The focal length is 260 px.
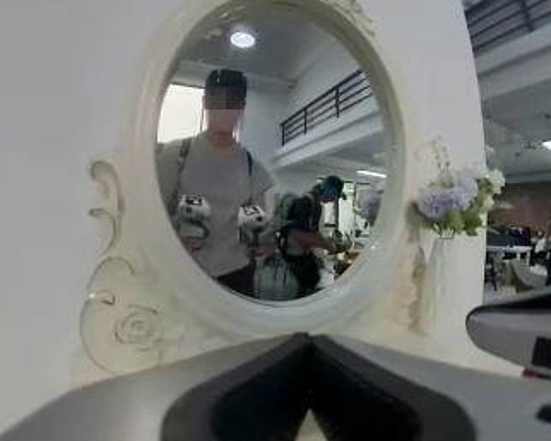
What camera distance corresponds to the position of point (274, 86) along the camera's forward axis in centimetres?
42.5

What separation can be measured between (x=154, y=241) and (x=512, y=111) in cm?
405.6

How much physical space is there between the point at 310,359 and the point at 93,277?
34.1cm

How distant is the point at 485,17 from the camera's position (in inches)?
78.48

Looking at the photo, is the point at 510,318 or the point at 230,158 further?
the point at 230,158

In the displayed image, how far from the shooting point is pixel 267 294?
1.398ft

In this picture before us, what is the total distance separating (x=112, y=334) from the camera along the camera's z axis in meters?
0.32

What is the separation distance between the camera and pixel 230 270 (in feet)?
1.31

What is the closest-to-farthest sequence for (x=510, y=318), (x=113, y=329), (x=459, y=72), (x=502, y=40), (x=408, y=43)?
(x=510, y=318) < (x=113, y=329) < (x=408, y=43) < (x=459, y=72) < (x=502, y=40)

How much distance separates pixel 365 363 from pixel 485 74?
3451 mm

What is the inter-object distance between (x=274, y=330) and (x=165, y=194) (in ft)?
0.85

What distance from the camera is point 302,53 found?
1.432 feet

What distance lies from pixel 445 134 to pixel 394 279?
1.292ft

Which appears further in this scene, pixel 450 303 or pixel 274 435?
pixel 450 303

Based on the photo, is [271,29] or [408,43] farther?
[408,43]

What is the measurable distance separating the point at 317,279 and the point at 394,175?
27.0 centimetres

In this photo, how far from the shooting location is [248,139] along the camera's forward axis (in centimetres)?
41.4

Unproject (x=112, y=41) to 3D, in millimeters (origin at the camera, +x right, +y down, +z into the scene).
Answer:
(-244, -251, 300)

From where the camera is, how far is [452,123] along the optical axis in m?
0.56

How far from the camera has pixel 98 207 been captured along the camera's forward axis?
31.2 centimetres

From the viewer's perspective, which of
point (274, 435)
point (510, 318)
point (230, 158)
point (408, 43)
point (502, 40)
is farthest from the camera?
point (502, 40)

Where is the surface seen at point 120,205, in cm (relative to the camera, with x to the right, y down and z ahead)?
(-20.6, -1.7, 32.4)

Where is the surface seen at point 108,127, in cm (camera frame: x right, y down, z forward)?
(-22.6, -12.1, 31.0)
